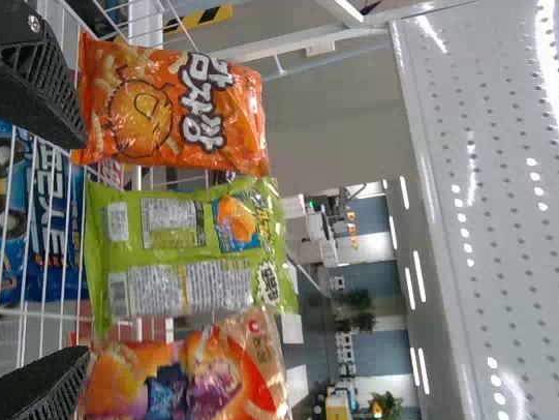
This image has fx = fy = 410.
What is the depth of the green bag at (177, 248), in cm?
45.1
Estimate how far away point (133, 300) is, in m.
0.40
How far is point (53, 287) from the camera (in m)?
0.44
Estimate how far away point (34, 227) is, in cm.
43.5
